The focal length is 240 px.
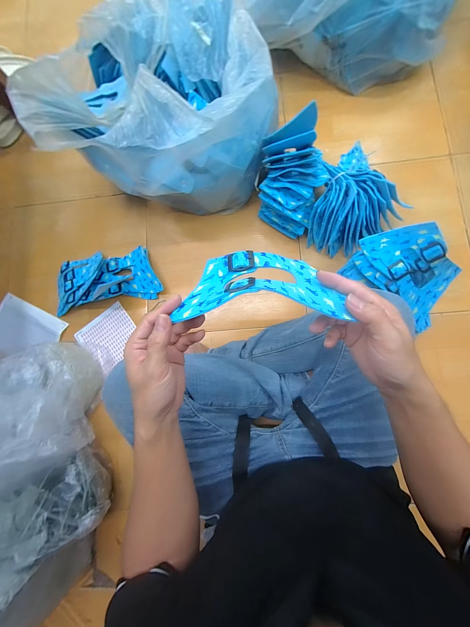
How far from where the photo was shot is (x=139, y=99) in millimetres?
375

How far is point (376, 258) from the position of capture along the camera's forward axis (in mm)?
433

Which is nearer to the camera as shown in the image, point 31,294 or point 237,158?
point 237,158

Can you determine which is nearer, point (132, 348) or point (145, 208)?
point (132, 348)

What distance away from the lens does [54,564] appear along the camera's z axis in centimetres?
43.9

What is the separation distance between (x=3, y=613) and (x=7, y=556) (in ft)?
0.242

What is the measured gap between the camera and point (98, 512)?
0.469 m

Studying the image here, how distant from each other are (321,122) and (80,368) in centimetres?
87.4

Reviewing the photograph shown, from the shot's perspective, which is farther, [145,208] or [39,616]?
[145,208]

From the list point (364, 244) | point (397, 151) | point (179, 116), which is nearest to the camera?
point (179, 116)

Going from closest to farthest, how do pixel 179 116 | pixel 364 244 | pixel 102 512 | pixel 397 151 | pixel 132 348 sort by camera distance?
pixel 132 348 < pixel 179 116 < pixel 364 244 < pixel 102 512 < pixel 397 151

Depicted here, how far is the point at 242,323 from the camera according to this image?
1.973 feet

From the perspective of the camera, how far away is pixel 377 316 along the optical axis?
21.5 cm

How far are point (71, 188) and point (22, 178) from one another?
188 millimetres

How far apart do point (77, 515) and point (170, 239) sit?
0.632 metres

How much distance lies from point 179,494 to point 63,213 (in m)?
0.757

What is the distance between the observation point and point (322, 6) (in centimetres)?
50.7

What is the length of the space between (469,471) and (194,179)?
0.615 metres

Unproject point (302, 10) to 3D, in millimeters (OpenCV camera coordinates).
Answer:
(147, -656, 514)

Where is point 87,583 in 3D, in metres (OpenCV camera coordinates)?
(-0.335, 0.615, 0.540)

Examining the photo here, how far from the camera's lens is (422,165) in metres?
0.626

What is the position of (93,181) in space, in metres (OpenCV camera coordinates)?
(-0.416, -0.389, 0.697)

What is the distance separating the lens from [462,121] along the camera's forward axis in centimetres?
60.8
